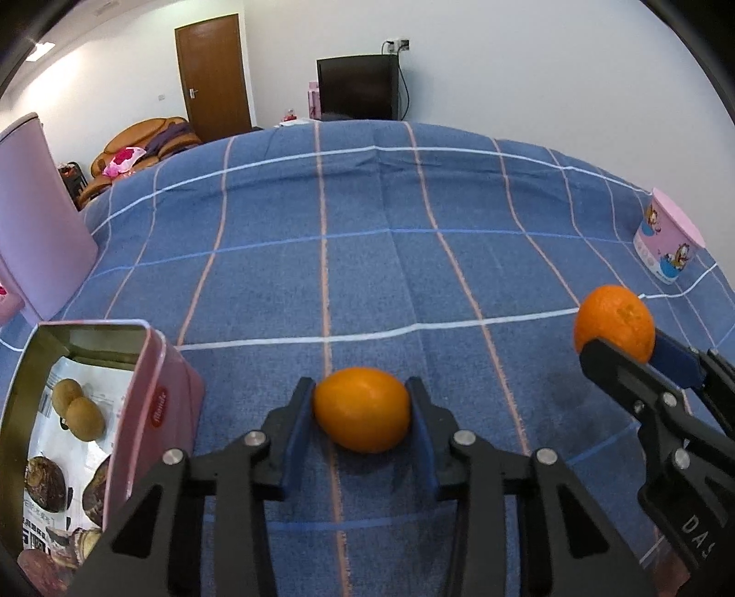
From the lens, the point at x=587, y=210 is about 9 in away.
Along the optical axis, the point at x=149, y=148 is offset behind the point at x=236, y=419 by 74 in.
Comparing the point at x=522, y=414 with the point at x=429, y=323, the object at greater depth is the point at x=429, y=323.
